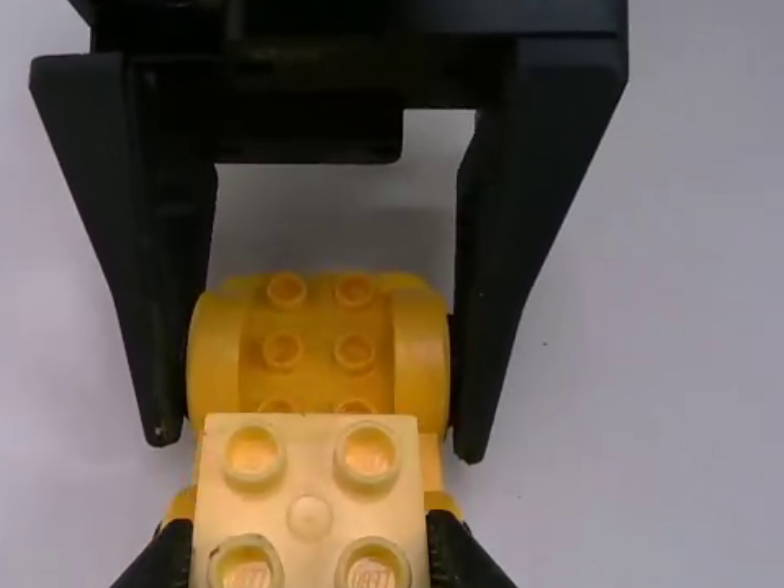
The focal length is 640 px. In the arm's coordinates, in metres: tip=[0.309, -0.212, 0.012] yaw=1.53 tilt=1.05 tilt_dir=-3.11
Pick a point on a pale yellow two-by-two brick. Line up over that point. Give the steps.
Pale yellow two-by-two brick: at (310, 575)
Where the gripper would land: (310, 551)
Gap right in the image ≈ 0.001 m
Gap up in the image ≈ -0.006 m
Image right, in the arm's axes = (cos(yaw), sin(yaw)) = (cos(1.53), sin(1.53)) = (0.041, 0.999)
Image up, in the arm's axes = (-sin(yaw), cos(yaw)) = (-0.999, 0.041)
Move = gap right × image right + gap up × image up = 0.001 × (0.041, 0.999) + (-0.006) × (-0.999, 0.041) = (0.006, 0.001) m
Target = tip + move = (0.309, -0.212) + (0.006, 0.001) = (0.315, -0.211) m
Distance to move = √(0.006² + 0.001²) = 0.006 m
Already lined up (within 0.02 m)? 0.006 < 0.02, so yes
